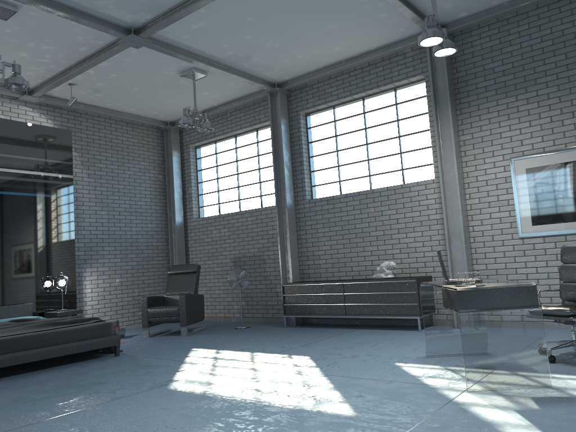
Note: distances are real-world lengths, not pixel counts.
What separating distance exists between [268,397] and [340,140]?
17.0 feet

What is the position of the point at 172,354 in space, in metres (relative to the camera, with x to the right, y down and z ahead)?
(-1.38, 1.66, 6.00)

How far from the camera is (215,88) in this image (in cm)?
838

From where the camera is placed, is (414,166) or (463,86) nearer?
(463,86)

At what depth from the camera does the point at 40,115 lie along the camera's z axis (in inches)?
325

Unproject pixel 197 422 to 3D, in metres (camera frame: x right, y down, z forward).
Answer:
(-0.59, 1.34, 3.22)

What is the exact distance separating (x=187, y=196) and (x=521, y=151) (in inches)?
248

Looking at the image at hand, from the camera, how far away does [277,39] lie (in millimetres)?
6742

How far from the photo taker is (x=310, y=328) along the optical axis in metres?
7.42

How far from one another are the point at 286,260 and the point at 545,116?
4278 mm

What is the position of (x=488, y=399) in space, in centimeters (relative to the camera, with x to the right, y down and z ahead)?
(132, 121, 328)

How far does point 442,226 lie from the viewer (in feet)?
22.3

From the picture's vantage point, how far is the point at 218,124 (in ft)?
31.5

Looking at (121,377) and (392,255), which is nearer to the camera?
(121,377)

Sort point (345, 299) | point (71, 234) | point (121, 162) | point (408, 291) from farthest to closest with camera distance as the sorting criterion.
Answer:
point (121, 162), point (71, 234), point (345, 299), point (408, 291)

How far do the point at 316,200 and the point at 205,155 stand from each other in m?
3.08

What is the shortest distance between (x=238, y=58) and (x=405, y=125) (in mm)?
2643

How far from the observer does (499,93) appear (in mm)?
6396

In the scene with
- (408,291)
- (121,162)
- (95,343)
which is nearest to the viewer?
(95,343)

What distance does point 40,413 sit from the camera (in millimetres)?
3712

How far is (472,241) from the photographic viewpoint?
258 inches

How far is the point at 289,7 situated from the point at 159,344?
4.71 m

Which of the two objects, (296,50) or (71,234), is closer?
(296,50)
